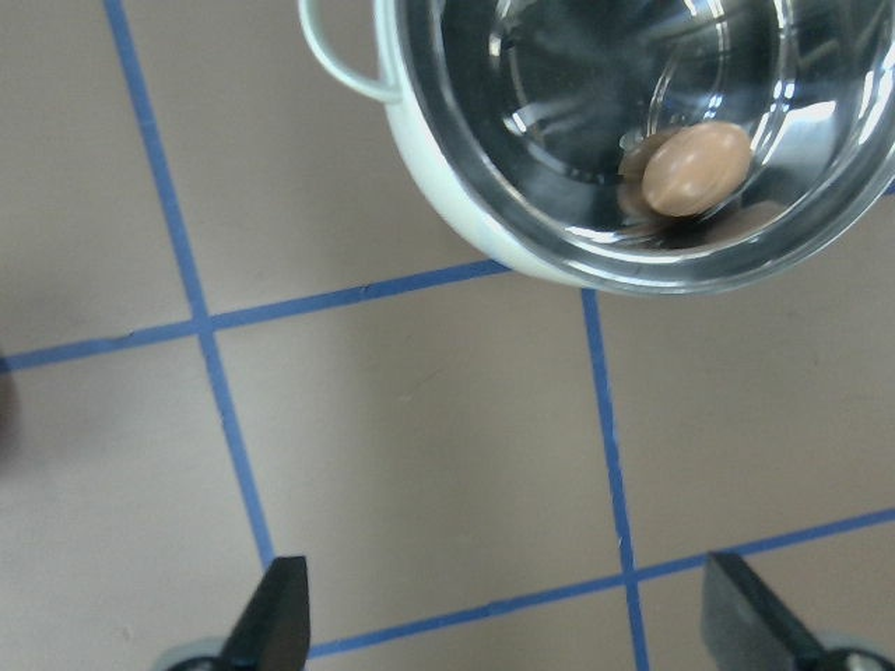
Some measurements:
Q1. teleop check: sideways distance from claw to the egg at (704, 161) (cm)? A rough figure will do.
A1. right: 12

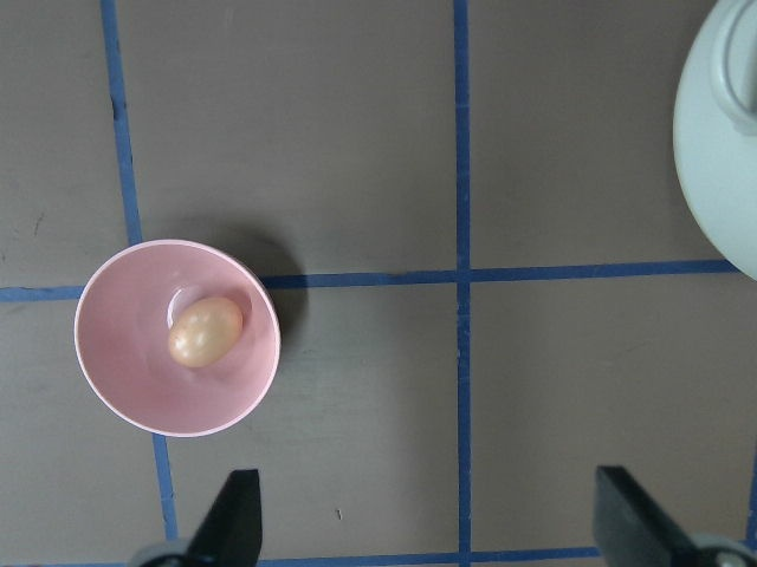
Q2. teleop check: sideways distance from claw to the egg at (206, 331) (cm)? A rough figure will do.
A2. left: 14

